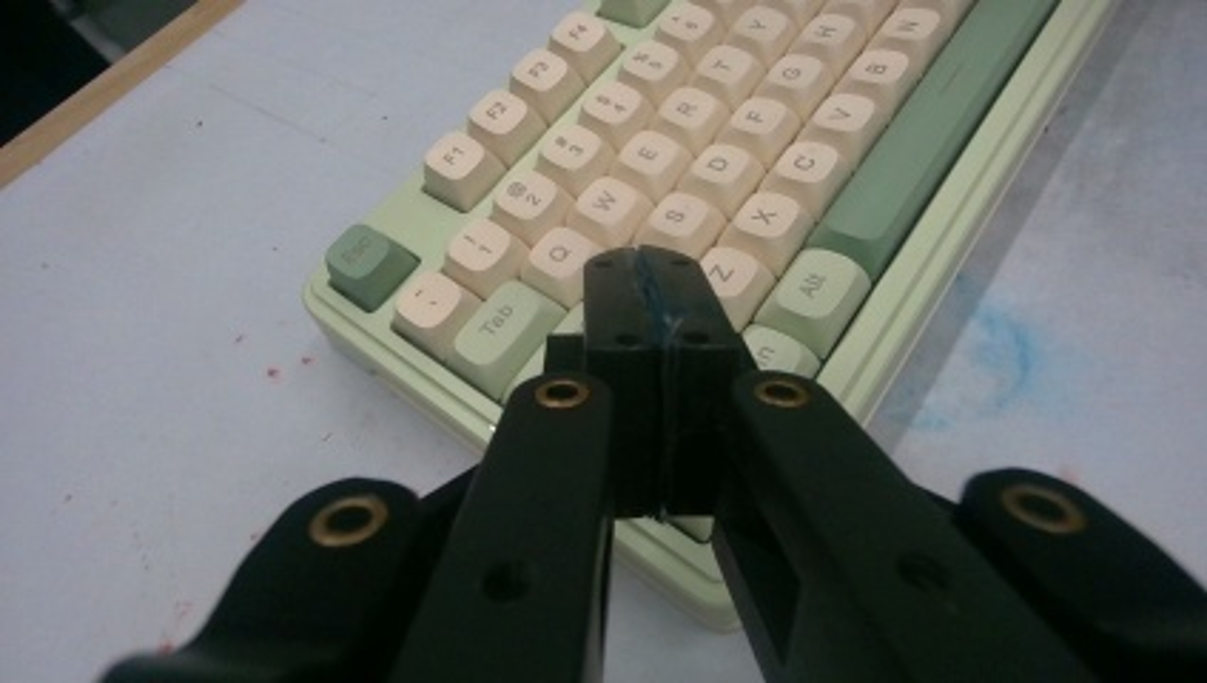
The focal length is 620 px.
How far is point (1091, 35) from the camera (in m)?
0.169
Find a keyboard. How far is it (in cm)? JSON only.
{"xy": [789, 138], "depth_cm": 16.2}
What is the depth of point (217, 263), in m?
0.234
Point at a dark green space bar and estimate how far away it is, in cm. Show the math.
Location: (869, 220)
Opposite edges: (905, 104), (964, 144)
Size in the image = sqrt((964 - 905)^2 + (144 - 104)^2) = 71 px
True size ≈ 1.7 cm
Distance = focal length * true size / size in the image = 620 * 1.7 / 71 = 14.8 cm
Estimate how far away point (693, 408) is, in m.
0.084
